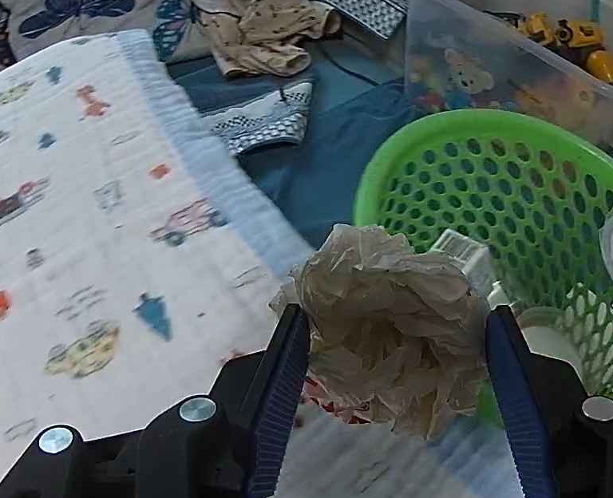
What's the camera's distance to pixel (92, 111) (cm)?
37.6cm.
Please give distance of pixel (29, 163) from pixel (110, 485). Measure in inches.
Looks like 13.4in.
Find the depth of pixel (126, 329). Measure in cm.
About 26.1cm from the camera.
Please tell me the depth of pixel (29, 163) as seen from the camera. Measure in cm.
Approximately 33.7cm.
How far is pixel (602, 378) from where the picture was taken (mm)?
Close to 357mm.
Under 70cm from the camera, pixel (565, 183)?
Yes.
